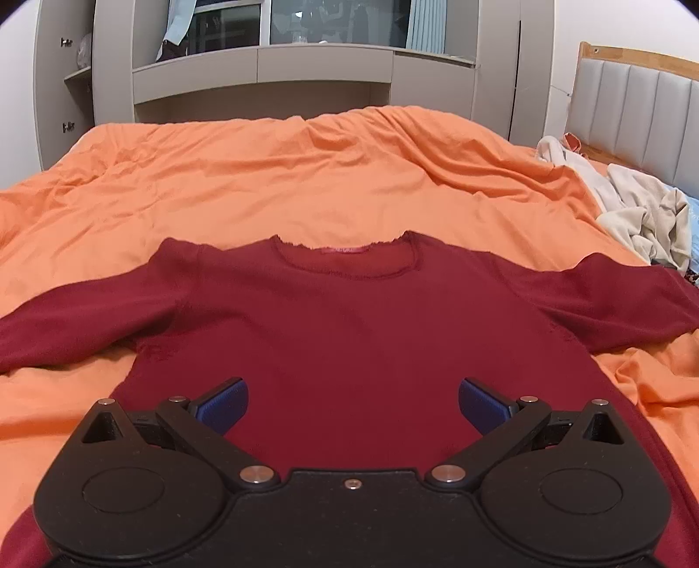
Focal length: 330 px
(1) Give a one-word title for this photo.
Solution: Laundry
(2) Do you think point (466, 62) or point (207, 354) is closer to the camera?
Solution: I'd say point (207, 354).
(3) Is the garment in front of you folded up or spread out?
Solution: Spread out flat.
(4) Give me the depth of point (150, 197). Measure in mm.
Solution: 566 mm or so.
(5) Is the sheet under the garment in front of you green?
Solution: No, it's orange.
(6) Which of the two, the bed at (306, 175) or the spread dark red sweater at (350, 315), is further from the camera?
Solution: The bed, by depth.
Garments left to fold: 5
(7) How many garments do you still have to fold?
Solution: 5 garments
